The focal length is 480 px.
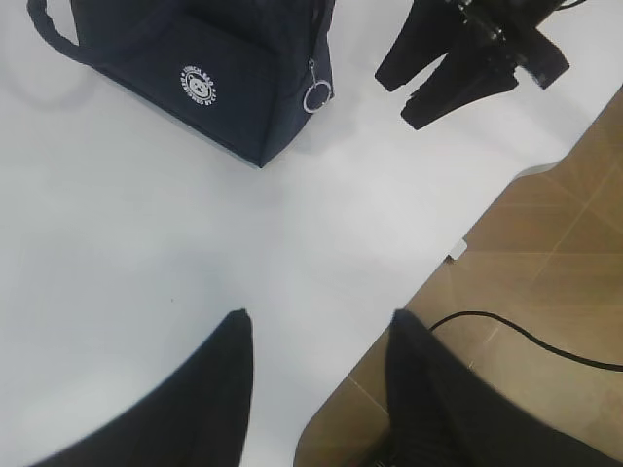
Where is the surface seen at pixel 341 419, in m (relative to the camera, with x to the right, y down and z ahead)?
(0.063, 0.432, 1.030)

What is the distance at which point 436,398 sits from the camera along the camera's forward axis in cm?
7.9

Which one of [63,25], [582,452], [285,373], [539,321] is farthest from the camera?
[539,321]

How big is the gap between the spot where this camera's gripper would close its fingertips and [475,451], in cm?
6.0

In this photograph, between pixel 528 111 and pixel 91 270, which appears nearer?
pixel 91 270

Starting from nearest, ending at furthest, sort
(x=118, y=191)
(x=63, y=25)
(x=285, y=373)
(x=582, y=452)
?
(x=582, y=452), (x=285, y=373), (x=118, y=191), (x=63, y=25)

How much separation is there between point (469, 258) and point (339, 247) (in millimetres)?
894

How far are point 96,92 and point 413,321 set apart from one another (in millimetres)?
442

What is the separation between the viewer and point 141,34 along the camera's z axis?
35.6cm

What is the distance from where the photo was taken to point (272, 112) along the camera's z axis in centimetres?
37.6

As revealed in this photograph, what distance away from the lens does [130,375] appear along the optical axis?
13.64 inches

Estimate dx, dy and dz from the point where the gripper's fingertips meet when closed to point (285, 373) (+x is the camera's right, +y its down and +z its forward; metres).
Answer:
(-0.022, 0.080, 0.238)

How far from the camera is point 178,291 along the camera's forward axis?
0.378 m

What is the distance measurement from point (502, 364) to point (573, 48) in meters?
0.784

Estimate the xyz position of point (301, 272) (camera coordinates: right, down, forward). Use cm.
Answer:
(-0.9, 4.5, 39.4)

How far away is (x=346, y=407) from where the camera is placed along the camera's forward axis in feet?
3.419

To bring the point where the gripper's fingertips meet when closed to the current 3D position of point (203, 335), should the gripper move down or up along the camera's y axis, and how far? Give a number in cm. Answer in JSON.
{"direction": "down", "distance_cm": 5.4}

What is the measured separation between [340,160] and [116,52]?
0.208 metres

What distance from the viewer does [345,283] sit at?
1.293 feet

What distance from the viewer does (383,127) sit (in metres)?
0.470

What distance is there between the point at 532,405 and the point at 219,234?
0.968 m

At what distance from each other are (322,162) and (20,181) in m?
0.260

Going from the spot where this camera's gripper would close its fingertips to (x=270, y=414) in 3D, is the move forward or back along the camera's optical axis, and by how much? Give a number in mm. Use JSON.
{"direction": "forward", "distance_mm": 223}

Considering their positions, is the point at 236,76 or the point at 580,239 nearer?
the point at 236,76

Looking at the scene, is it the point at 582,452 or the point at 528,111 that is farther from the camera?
the point at 528,111

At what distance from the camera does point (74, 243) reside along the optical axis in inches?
15.27

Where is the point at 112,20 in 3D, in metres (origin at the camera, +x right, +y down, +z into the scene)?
(-0.160, -0.158, 0.387)
